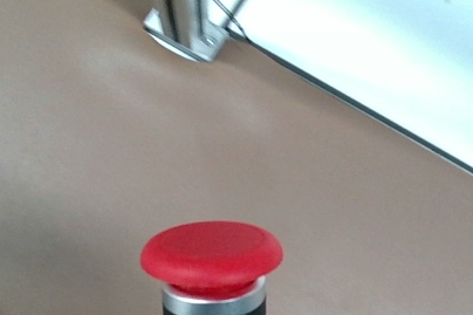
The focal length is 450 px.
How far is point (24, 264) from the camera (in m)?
0.442
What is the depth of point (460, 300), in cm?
45.9
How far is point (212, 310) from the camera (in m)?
0.123
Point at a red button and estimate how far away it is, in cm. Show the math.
Pixel: (210, 258)
Opposite edges: (141, 260), (281, 260)
Apparent size = 281 - 141 = 140 px
True size ≈ 4.0 cm
Distance from the camera = focal length × true size / apparent size = 450 × 4.0 / 140 = 12.9 cm
